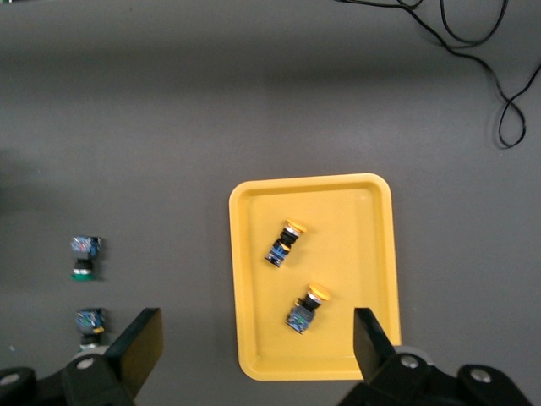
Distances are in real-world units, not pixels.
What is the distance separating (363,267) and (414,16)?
437 millimetres

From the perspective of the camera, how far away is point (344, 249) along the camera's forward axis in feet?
1.833

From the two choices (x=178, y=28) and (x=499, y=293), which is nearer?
(x=499, y=293)

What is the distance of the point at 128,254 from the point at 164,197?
0.125m

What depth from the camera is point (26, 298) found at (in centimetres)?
62.3

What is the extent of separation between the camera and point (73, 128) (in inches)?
24.25

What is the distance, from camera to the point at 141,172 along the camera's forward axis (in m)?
0.601

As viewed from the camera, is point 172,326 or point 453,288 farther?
point 172,326

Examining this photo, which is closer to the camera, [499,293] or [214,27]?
[499,293]

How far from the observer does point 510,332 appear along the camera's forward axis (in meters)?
0.533

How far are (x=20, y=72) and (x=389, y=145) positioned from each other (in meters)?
0.708

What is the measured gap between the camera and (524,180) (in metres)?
0.532

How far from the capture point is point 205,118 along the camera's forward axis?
58.9cm

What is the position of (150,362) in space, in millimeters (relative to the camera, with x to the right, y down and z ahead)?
(-52, 68, 139)

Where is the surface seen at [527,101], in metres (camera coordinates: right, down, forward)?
(0.419, -0.168, 0.532)

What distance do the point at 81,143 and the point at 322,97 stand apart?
45.6 cm

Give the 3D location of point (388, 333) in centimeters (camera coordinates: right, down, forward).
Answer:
(19.2, 21.5, 54.1)

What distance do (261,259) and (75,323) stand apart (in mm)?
378

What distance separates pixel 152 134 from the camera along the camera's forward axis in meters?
0.599

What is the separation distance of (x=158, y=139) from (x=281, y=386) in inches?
19.46

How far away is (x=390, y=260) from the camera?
533 mm
